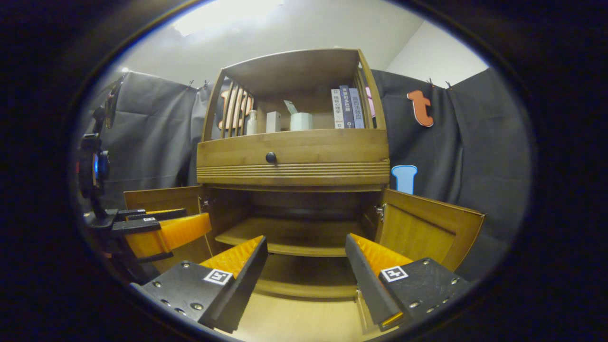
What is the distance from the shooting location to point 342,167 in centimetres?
32.5

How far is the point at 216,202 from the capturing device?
0.455 metres

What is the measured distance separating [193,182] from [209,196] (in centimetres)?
37.2

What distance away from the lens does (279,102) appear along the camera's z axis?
2.220 feet

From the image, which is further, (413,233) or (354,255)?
(413,233)

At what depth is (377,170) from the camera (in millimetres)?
317

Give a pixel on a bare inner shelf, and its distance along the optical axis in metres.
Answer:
[289,235], 0.525 metres

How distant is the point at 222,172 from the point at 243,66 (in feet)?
1.566

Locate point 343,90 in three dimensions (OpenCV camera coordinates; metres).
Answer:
(0.158, -0.397, 0.530)

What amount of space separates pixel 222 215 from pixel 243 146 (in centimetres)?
32.2

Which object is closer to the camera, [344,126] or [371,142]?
[371,142]

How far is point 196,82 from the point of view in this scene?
66.5cm

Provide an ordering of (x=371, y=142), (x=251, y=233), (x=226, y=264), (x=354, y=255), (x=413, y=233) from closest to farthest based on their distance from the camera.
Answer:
(x=226, y=264) → (x=354, y=255) → (x=413, y=233) → (x=371, y=142) → (x=251, y=233)

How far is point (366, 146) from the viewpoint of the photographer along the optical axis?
0.315m

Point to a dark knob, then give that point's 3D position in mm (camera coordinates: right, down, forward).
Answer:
(270, 157), at (-76, -44, 332)

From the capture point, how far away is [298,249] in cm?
42.1

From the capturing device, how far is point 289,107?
1.790 ft

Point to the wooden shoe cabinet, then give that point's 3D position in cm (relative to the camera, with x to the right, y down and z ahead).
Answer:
(291, 159), at (-3.0, -3.9, 33.7)

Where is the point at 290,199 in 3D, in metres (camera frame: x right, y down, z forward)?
(-0.072, 0.137, 0.736)

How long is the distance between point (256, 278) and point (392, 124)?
892mm
